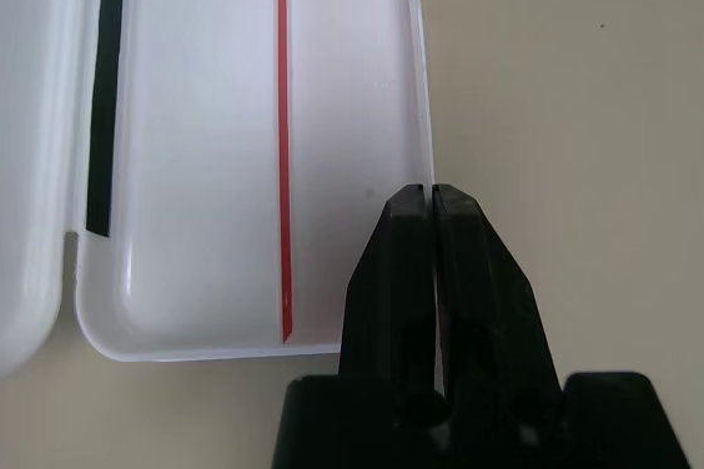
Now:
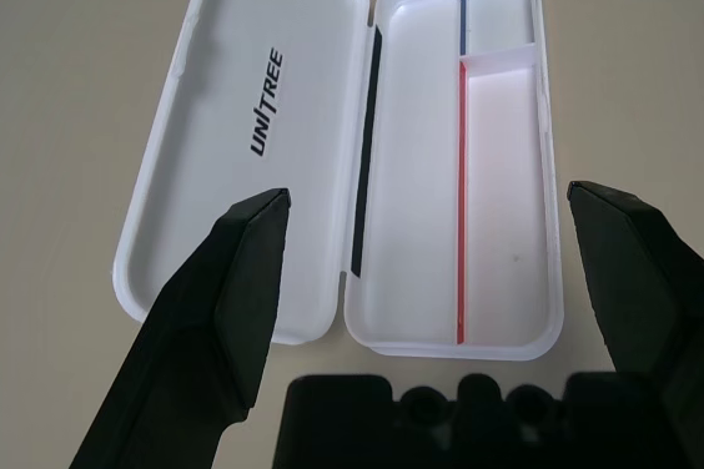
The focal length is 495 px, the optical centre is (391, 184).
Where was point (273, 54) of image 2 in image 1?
out of view
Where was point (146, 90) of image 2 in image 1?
out of view
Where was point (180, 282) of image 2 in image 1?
on the gripper
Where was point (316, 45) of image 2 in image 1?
out of view
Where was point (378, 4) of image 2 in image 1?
out of view
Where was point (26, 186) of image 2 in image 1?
out of view
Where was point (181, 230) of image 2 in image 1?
out of view
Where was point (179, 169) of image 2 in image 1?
out of view
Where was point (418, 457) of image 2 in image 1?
on the gripper
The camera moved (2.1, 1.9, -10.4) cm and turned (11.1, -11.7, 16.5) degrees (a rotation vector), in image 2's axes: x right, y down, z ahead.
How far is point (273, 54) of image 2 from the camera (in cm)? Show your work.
Same point in image 1: out of view, so can't triangulate
Depth by eye ≈ 22.5 cm
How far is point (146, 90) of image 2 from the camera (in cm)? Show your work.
Same point in image 1: out of view, so can't triangulate
Depth by eye ≈ 33.0 cm
